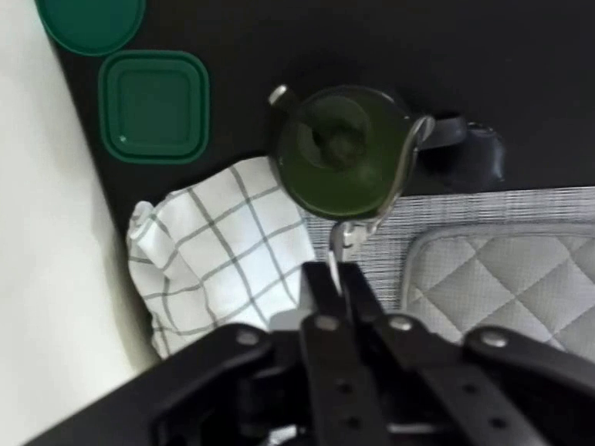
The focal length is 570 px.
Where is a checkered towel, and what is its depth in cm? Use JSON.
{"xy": [219, 246], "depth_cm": 44.6}
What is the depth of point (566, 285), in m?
0.470
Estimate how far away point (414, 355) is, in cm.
11.4
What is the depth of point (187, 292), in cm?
45.5
